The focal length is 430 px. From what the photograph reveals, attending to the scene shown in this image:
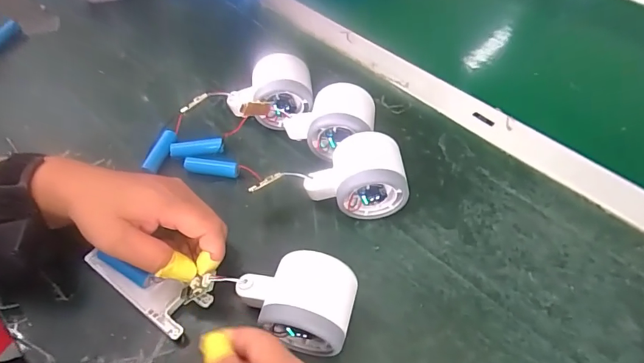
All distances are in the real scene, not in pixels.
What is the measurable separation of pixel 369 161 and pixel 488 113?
159 mm

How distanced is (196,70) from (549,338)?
42.9cm

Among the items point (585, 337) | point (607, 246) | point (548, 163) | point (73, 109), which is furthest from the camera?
point (73, 109)

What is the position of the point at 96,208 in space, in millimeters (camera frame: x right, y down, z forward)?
(-157, 19, 300)

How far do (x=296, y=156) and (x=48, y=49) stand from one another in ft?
1.141

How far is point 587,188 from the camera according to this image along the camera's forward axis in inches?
15.36

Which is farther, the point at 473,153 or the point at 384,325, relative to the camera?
the point at 473,153

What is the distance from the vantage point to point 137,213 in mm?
299

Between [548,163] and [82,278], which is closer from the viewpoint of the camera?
[82,278]

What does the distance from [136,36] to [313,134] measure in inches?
11.58

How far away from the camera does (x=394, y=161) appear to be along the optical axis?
36.3cm

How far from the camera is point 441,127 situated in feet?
1.420

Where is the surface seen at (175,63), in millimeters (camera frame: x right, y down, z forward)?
(-170, -137, 499)

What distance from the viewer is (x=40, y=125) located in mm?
437

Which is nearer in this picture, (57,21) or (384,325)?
(384,325)

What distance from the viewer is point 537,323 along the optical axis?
322mm

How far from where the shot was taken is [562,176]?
1.310 ft

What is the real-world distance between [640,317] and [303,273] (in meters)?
0.255

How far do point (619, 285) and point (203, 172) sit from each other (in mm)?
361

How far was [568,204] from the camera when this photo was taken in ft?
1.243

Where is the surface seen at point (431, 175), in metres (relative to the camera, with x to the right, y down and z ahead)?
(0.103, -0.006, 0.403)

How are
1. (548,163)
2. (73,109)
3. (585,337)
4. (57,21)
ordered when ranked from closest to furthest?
(585,337)
(548,163)
(73,109)
(57,21)

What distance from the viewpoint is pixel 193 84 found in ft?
1.565
